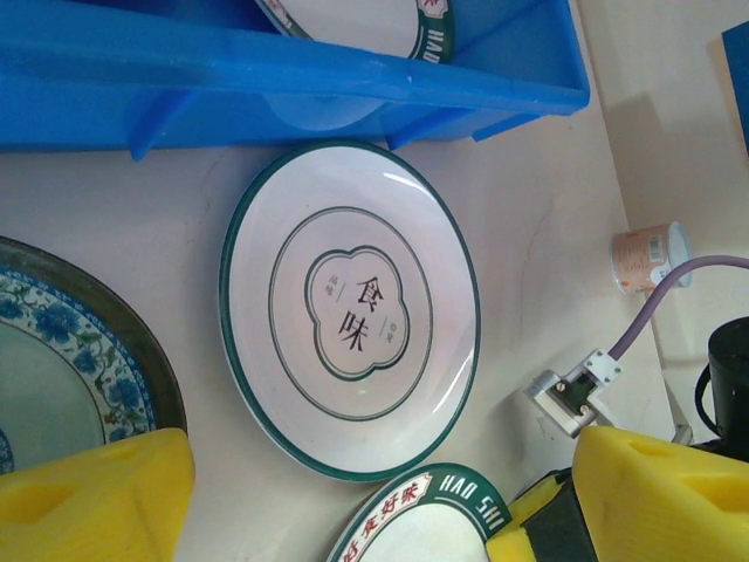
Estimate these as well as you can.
Q: how far left-right is the blue plastic bin at (138, 75) relative to the hand
Report lengths in cm.
A: Just about 5.8 cm left.
Q: How far is it from the fingertips to the green-rimmed plate at (349, 295)? Report lengths in cm.
A: Looks like 16.3 cm.
Q: Suppose you drive the end effector forward by 8 cm. Would you still come up short of the blue plastic bin at (138, 75)?
A: No
